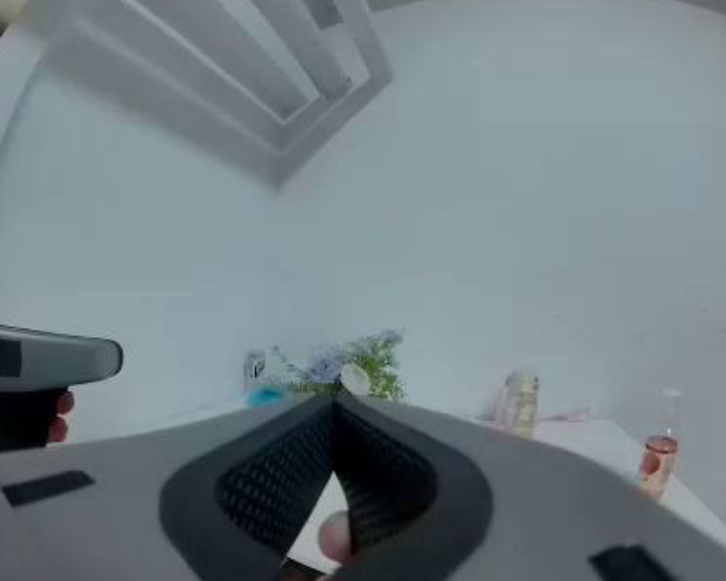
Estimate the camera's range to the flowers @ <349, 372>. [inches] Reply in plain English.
The flowers @ <349, 372> sits about 14.0 inches away.

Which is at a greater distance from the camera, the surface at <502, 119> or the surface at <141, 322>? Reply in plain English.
I think the surface at <502, 119>.

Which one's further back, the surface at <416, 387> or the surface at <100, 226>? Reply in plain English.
Looks like the surface at <416, 387>.

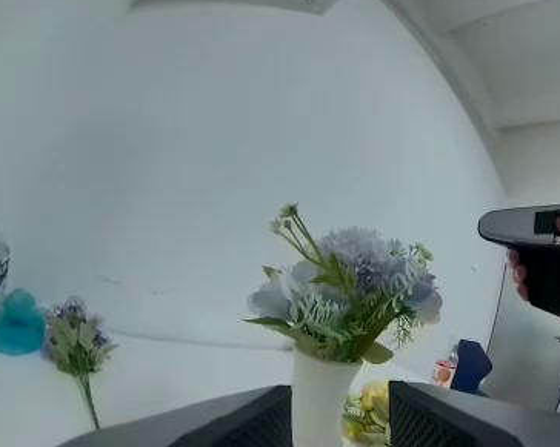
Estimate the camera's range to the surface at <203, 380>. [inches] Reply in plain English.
The surface at <203, 380> sits about 16.2 inches away.

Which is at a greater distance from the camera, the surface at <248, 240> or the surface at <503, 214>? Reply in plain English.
I think the surface at <248, 240>.

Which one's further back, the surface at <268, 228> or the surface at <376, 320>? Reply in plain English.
Looks like the surface at <268, 228>.

